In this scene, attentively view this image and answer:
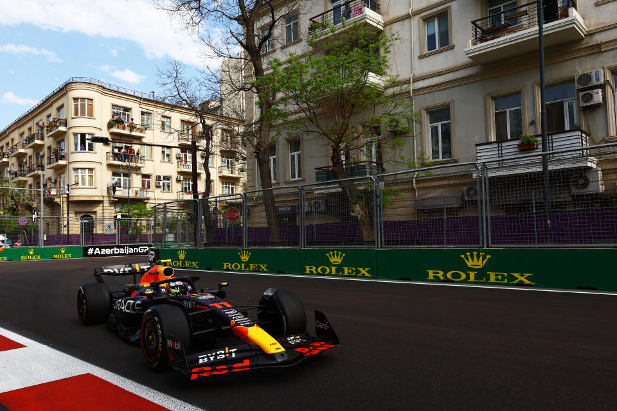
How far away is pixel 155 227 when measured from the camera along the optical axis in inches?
703

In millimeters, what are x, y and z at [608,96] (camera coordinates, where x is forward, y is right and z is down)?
(15250, 9917, -3617)

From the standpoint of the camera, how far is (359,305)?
731cm

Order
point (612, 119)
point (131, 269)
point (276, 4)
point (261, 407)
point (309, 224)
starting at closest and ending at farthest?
point (261, 407) < point (131, 269) < point (309, 224) < point (612, 119) < point (276, 4)

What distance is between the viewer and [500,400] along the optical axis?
3.22m

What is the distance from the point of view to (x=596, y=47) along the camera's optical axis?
15.6 metres

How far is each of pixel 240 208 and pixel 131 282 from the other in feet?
12.5

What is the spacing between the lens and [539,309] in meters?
6.52

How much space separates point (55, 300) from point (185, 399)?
666 centimetres

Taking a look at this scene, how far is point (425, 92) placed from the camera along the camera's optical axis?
19.7 metres

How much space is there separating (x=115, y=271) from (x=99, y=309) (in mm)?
827

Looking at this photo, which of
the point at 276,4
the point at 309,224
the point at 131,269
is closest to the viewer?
the point at 131,269

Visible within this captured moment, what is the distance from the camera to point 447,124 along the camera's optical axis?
19391mm

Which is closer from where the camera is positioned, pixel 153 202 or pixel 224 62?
pixel 224 62

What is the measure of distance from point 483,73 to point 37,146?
5243 cm

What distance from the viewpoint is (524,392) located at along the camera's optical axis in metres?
3.36

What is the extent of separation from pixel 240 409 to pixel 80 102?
5004cm

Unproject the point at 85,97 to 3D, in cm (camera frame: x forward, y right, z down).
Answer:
(4631, -2232, -1079)

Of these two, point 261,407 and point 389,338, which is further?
point 389,338

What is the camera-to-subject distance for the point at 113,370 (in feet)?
13.6

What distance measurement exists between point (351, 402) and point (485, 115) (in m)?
16.9

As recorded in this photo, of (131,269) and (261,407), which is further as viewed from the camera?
(131,269)

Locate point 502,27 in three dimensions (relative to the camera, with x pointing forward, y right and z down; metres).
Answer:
(17.12, 7.18, -6.61)
